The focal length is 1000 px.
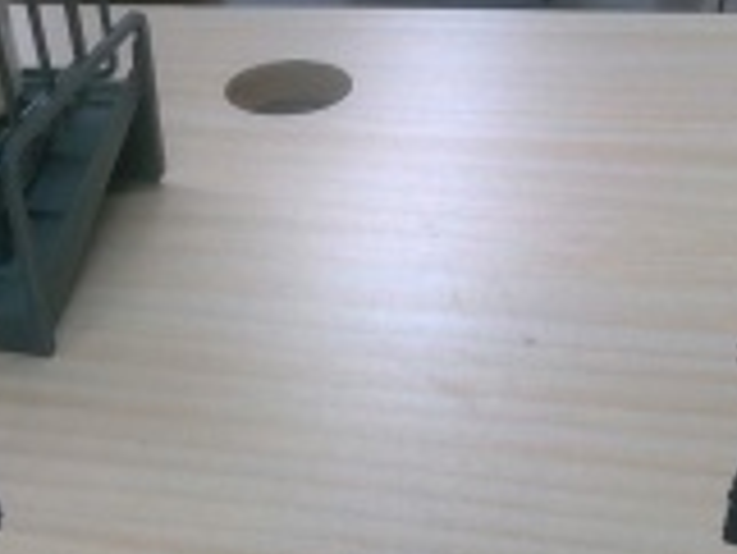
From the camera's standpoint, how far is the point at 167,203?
1.067ft

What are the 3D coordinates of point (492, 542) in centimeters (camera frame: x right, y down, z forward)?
(2.6, 5.6, 21.2)

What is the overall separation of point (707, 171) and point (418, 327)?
0.127 meters

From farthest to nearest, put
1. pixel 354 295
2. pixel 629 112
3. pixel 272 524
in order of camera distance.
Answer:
1. pixel 629 112
2. pixel 354 295
3. pixel 272 524

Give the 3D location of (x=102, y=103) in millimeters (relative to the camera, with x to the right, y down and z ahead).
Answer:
(-82, -54, 302)

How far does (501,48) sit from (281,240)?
0.554ft

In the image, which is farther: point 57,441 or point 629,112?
point 629,112

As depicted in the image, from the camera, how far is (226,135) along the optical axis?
1.199 ft

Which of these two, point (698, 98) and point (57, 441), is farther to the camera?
point (698, 98)

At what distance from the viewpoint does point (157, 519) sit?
0.216 m

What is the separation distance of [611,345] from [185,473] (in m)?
0.115

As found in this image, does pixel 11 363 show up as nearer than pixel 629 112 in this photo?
Yes

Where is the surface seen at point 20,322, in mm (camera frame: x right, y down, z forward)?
(-92, 12, 256)

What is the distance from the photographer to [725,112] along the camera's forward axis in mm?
373

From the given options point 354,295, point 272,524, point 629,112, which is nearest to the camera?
point 272,524

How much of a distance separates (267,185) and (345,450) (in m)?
0.127

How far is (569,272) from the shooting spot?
29.2cm

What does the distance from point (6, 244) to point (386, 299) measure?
10.6 centimetres

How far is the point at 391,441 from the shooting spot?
0.236 metres

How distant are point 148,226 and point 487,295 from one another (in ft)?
0.358

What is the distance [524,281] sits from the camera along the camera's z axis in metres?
0.289

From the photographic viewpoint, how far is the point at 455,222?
0.315m

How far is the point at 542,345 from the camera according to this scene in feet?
0.869
